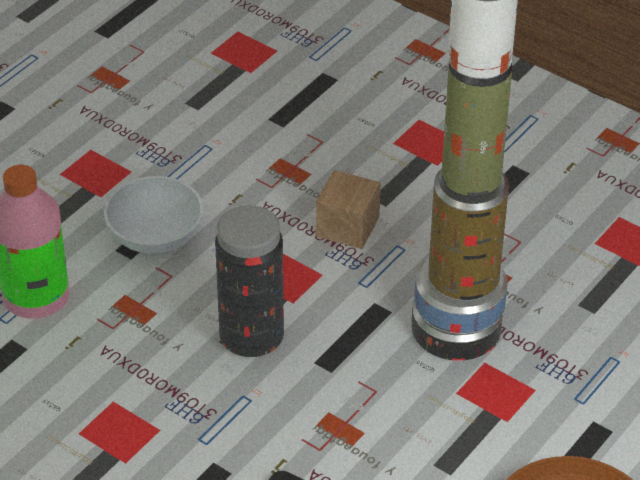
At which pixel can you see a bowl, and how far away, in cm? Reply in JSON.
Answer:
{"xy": [153, 214], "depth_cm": 196.5}

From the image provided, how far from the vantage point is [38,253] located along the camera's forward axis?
1.811 m

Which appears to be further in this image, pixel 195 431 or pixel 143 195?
pixel 143 195

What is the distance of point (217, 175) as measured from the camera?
6.600 feet

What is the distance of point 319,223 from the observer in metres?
1.933

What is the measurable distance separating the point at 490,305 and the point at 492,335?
0.139ft

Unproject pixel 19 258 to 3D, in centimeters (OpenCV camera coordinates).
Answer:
(-27.7, 1.7, 181.1)

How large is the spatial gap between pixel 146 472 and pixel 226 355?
0.505 feet

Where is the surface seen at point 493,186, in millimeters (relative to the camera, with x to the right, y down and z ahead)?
(151, -47, 1707)

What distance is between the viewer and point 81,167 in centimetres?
201.9

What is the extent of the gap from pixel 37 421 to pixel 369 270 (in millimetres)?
360

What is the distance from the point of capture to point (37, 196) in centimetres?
179.3

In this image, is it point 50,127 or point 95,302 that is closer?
point 95,302

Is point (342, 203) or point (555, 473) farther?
point (342, 203)

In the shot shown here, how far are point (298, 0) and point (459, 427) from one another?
64.2 centimetres

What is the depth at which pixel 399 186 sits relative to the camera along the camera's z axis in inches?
78.79

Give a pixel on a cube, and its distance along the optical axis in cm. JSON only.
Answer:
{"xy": [348, 209], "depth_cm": 190.6}

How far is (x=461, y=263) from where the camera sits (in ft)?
5.750

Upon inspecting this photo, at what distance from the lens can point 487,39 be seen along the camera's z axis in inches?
62.31
